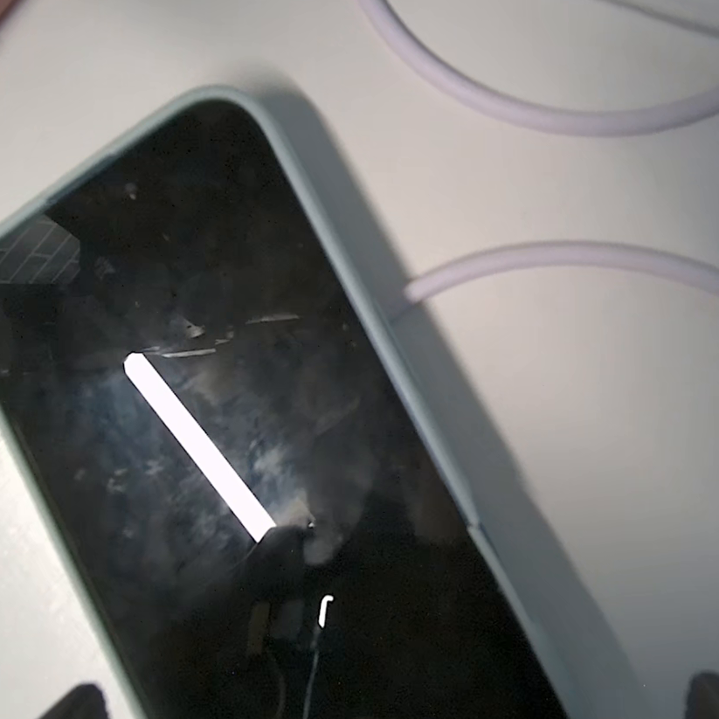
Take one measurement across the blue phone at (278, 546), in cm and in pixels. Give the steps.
Actual size ≈ 6.8 cm
Opposite edges: (104, 635), (438, 466)
Apparent size = √((438 - 104)² + (635 - 466)²) = 374 px
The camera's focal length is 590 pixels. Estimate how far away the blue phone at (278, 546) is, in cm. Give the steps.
Depth = focal length × actual size / apparent size = 590 × 6.8 / 374 = 10.7 cm
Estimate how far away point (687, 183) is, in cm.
11.4
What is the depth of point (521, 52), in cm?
11.8
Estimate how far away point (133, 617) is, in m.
0.11
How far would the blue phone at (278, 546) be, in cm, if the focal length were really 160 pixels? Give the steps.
Depth = focal length × actual size / apparent size = 160 × 6.8 / 374 = 2.9 cm
